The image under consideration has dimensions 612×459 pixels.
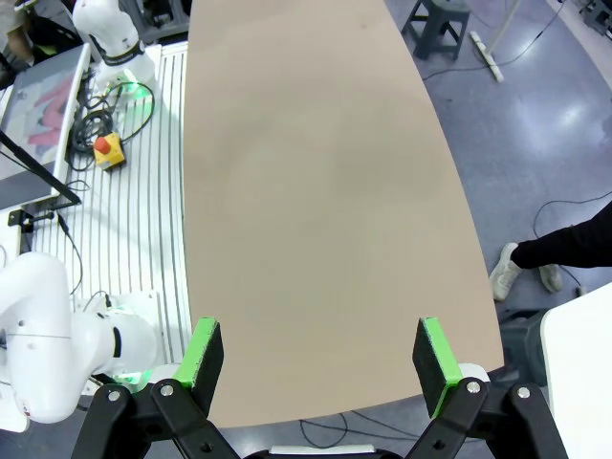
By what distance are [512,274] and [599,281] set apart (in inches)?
31.76

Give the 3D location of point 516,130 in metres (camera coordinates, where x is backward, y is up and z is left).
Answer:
(-1.859, 0.694, -1.341)

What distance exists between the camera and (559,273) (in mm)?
1537

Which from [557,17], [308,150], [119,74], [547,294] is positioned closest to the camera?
[308,150]

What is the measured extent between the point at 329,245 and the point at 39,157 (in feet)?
2.92

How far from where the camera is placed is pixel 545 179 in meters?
1.76

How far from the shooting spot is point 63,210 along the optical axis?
81.2 centimetres

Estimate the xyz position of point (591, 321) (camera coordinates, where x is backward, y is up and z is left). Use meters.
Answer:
(-0.639, -0.209, -0.714)

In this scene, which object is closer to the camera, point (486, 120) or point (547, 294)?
point (547, 294)

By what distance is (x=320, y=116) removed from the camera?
750 millimetres

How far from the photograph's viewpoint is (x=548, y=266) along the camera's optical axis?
1535 mm

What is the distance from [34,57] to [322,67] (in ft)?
6.74

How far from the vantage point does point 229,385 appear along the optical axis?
0.58 m

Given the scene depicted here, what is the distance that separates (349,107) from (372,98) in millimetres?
68

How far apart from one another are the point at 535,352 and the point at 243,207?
3.841 ft

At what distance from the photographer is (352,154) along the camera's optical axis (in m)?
0.72

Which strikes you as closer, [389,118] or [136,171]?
[389,118]

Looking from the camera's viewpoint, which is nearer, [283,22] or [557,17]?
[283,22]

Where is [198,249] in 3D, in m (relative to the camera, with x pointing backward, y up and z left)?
(-0.652, -0.020, 0.213)

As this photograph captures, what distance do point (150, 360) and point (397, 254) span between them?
58.4cm

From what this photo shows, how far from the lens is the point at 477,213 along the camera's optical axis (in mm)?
1676

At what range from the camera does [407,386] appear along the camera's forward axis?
591mm

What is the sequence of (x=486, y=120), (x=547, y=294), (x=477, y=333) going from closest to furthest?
(x=477, y=333), (x=547, y=294), (x=486, y=120)
